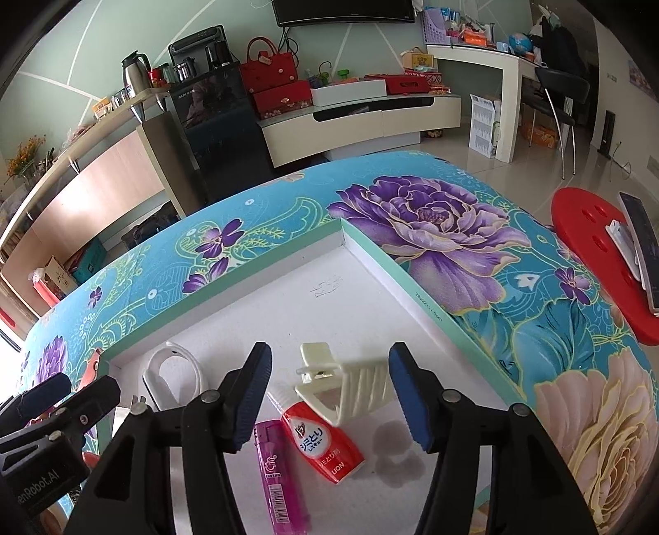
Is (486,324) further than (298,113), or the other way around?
(298,113)

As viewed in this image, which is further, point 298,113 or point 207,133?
point 298,113

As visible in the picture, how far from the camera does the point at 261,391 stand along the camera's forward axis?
0.093 meters

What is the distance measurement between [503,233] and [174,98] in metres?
1.206

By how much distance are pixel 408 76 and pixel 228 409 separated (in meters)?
1.736

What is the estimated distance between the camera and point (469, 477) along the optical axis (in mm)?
40

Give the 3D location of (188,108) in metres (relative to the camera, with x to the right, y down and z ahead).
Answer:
(-0.598, -0.749, 0.765)

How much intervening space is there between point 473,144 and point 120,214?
2235mm

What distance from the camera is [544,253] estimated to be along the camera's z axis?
183 mm

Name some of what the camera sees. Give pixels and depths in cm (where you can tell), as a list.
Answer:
- red dropper bottle [321,440]: 11.7 cm
- purple lighter [279,476]: 11.3 cm
- red stool [592,255]

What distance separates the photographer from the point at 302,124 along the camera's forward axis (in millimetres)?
1042

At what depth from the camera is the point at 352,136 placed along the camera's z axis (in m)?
1.180

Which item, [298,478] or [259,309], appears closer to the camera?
[298,478]

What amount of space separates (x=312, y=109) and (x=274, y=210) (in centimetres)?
111.5

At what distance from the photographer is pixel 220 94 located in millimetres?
779

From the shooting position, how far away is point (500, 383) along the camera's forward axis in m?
0.111

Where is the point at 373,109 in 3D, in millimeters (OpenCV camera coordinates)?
(245, -943, 1122)

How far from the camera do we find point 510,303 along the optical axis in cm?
16.4
